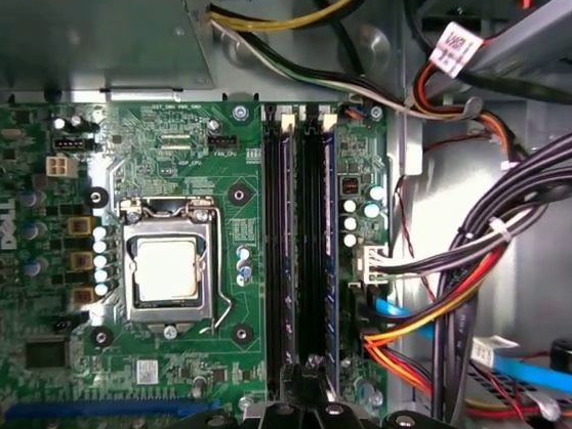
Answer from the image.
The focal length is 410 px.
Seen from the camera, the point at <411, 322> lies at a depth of 17.8 cm.
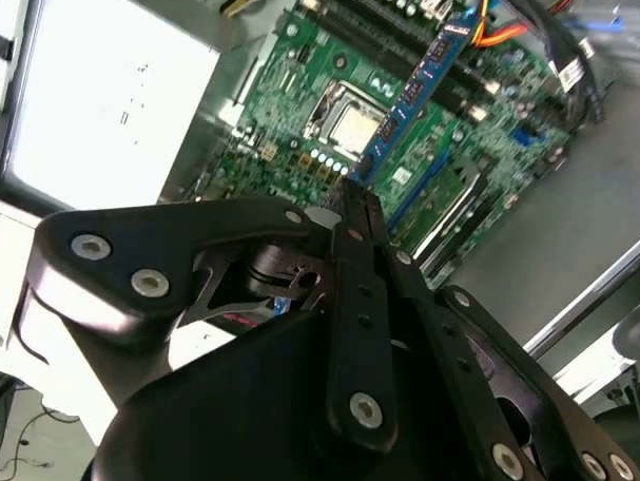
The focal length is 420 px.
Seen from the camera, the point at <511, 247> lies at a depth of 35.0 cm.
